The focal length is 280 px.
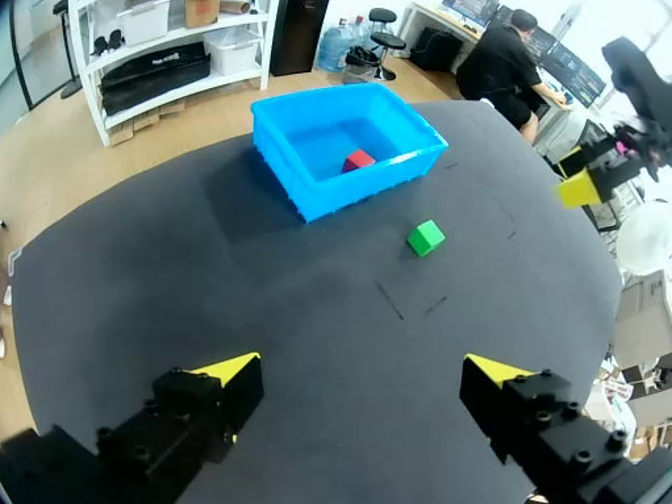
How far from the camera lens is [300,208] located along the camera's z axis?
1.040 feet

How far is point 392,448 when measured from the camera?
22.3 centimetres

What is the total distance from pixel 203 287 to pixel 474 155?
520 millimetres

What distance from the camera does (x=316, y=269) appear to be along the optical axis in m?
0.300

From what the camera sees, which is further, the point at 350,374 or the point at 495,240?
the point at 495,240

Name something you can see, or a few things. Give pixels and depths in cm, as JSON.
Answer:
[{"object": "green cube", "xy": [424, 238], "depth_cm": 31.6}, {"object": "red cube", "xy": [358, 159], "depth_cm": 34.5}]

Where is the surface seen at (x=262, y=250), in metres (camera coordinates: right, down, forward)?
(-0.081, -0.002, 0.297)

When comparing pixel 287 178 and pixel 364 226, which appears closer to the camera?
pixel 287 178

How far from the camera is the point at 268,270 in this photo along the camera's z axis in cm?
28.8

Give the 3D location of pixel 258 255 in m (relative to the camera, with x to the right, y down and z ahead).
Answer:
(-0.084, 0.004, 0.293)

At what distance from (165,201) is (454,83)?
9.878 feet

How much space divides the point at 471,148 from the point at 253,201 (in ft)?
1.449

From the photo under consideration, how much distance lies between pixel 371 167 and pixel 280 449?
0.981 feet

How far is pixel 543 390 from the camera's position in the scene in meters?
0.057

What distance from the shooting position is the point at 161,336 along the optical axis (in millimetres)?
231

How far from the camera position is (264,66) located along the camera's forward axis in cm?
144.8

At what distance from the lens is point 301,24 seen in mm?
1370

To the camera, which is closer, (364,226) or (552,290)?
(364,226)
